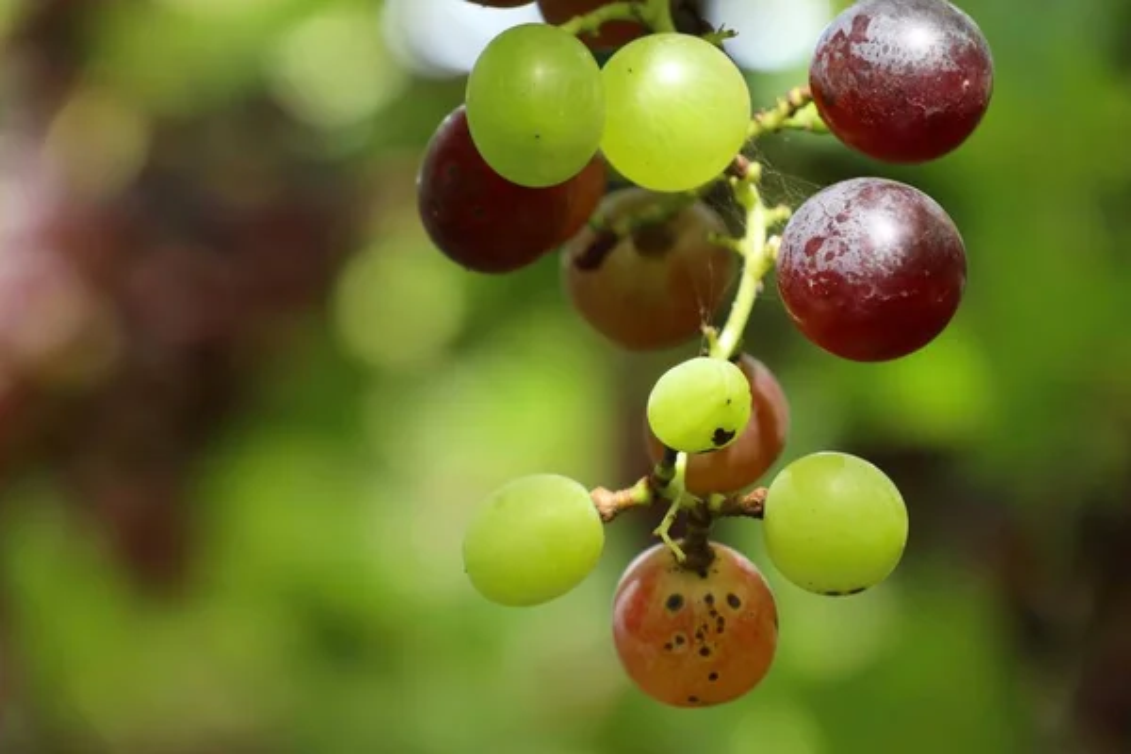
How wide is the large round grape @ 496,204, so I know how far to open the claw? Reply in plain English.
Around 1.9 cm, I'd say.

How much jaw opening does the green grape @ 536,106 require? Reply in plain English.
roughly 1.4 cm

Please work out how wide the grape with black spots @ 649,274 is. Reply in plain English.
Probably around 2.0 cm.

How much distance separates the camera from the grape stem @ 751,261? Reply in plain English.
Somewhere near 22.9 cm.

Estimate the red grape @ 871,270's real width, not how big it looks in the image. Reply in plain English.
Around 1.8 cm, I'd say.

